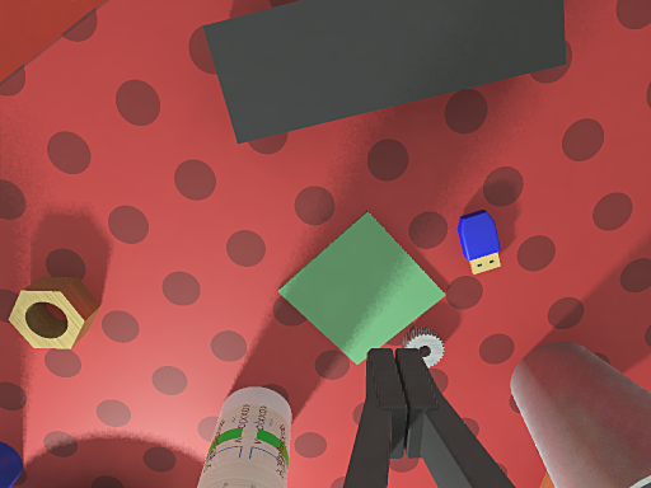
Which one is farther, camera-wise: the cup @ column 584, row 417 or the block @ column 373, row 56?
cup
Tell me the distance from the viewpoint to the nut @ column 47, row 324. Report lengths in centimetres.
22.0
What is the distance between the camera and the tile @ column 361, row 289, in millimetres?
223
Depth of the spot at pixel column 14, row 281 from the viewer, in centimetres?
22.0
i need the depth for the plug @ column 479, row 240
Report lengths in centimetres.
20.9
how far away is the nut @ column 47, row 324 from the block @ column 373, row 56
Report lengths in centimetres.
20.7
